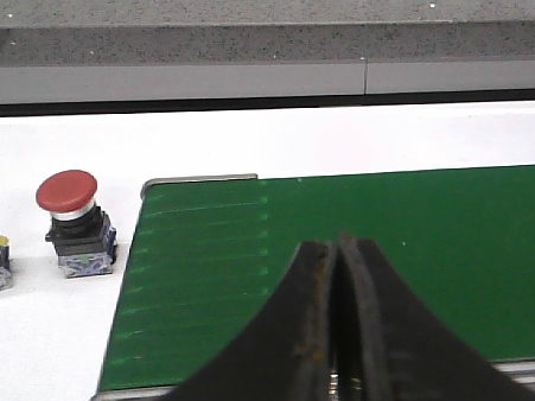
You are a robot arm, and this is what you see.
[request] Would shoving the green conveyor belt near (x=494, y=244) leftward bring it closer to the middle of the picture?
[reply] Yes.
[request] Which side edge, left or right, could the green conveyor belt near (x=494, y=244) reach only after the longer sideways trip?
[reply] Left.
